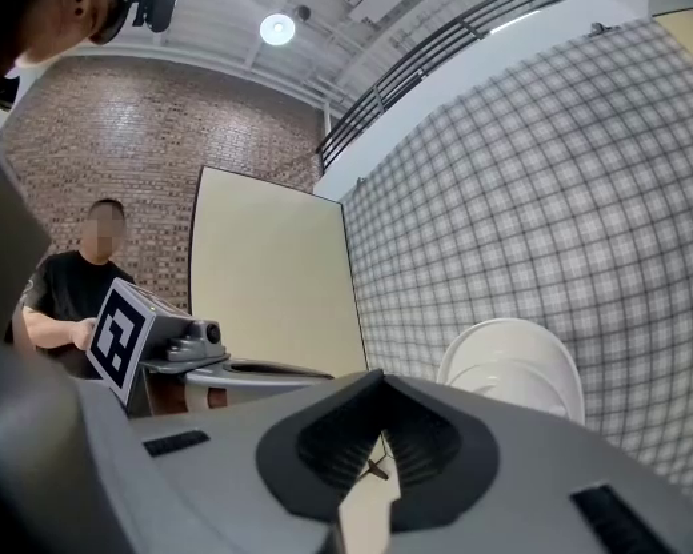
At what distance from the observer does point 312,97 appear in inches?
129.96

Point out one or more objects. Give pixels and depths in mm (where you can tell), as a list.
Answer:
- person [72, 296]
- lid [512, 362]: 302 mm

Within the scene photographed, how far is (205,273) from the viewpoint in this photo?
0.80 metres

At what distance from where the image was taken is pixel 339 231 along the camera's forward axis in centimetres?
130.3

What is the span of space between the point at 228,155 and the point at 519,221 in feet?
10.55

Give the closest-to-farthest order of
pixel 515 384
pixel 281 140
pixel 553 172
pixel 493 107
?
pixel 515 384 → pixel 553 172 → pixel 493 107 → pixel 281 140

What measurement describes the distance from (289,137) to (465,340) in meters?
3.82

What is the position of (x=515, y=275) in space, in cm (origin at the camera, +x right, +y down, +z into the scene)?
(48.2, -0.5, 45.7)

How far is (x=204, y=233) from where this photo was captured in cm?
82.2

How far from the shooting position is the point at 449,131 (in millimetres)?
594

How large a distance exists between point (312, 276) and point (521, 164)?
41.35 inches

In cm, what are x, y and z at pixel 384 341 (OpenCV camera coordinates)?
(19.6, 34.6, 102.6)

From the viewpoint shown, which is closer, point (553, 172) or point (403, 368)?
point (553, 172)

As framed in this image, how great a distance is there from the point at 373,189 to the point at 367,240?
11.11 inches

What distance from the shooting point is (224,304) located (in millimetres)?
825

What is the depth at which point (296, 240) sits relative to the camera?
1104 mm

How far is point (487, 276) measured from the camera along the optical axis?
1.748ft

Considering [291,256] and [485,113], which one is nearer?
[485,113]
